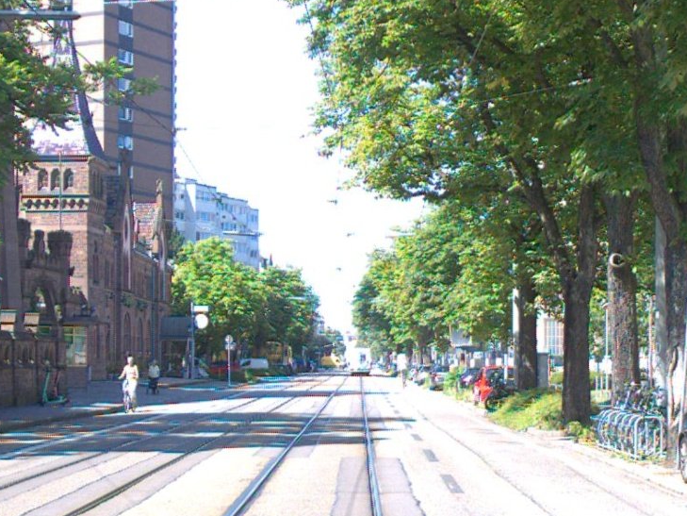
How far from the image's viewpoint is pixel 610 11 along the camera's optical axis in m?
21.8

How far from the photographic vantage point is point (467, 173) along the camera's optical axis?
38.5 m

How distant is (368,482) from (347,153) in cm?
2484

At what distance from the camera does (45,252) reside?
78007mm

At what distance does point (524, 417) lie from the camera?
38.0 metres

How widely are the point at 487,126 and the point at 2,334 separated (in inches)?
700

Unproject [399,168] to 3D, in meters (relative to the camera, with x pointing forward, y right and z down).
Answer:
(42.04, 1.55, -2.35)

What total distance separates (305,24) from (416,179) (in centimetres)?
1212

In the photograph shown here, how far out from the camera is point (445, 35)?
3110cm

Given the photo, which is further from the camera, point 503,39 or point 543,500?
point 503,39

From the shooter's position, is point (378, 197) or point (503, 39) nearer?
point (503, 39)

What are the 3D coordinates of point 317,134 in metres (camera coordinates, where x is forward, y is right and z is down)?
(45.50, -0.78, -3.48)

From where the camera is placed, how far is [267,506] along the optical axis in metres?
15.7

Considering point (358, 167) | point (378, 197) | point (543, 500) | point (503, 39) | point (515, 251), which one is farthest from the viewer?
point (515, 251)

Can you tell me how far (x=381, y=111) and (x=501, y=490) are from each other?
2349 centimetres

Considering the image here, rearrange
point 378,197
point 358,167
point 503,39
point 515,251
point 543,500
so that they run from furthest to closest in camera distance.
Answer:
point 515,251, point 378,197, point 358,167, point 503,39, point 543,500

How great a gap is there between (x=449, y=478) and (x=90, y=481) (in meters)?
4.58

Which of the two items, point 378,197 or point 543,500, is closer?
point 543,500

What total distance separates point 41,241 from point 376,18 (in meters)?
50.7

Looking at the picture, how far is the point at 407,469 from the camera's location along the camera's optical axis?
828 inches

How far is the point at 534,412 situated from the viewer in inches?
1480

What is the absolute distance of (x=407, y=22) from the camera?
28713 millimetres

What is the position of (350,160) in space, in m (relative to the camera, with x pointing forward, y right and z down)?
(39.34, 0.18, -2.36)
